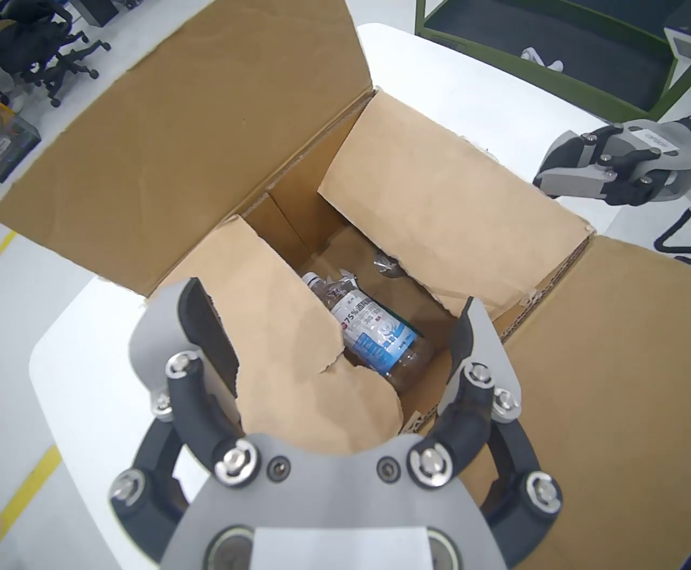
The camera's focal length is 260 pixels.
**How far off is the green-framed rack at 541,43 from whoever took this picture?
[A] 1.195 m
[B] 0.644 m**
B

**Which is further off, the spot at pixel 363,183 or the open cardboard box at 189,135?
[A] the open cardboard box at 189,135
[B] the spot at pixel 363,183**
B

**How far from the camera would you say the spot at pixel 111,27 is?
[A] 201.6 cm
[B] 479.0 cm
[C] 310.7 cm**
A

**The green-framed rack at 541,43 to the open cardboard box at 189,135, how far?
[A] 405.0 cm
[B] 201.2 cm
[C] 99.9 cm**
C

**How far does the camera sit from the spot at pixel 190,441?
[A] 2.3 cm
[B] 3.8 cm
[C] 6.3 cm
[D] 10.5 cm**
C

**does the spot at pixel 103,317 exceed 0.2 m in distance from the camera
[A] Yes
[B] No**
A

